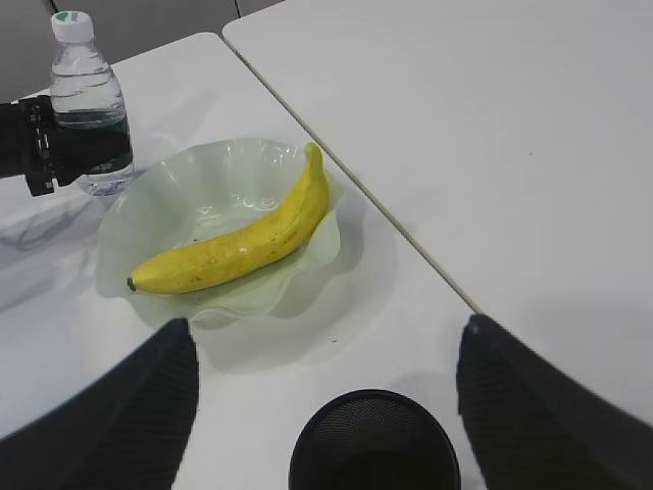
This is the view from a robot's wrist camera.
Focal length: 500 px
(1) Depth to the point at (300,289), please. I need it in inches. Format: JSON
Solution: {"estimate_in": 17.9}
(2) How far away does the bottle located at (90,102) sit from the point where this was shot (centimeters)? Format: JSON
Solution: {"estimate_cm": 46.8}
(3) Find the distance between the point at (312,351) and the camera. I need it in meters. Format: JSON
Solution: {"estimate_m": 0.413}
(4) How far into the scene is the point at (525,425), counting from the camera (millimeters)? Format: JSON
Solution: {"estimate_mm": 84}
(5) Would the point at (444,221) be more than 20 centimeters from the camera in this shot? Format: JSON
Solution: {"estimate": true}
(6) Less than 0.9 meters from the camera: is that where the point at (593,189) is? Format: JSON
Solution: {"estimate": true}
